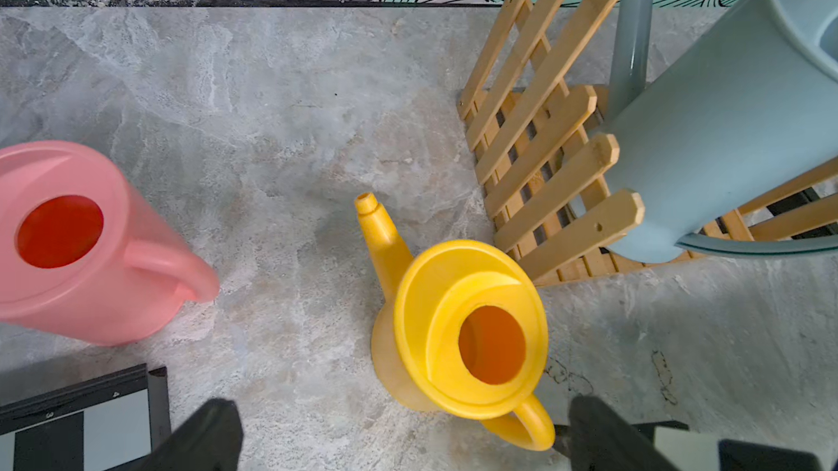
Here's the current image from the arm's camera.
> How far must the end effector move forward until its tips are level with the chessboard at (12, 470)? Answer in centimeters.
6.6 cm
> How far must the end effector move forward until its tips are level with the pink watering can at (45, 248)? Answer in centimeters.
11.6 cm
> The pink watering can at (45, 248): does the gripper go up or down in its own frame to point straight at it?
down
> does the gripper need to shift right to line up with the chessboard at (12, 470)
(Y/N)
N
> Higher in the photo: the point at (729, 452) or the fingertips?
the fingertips
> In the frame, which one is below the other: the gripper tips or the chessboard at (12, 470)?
the chessboard at (12, 470)
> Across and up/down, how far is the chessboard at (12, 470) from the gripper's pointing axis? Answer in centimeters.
22.6 cm to the left, then 13.9 cm down
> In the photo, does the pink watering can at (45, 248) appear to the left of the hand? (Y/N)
Y
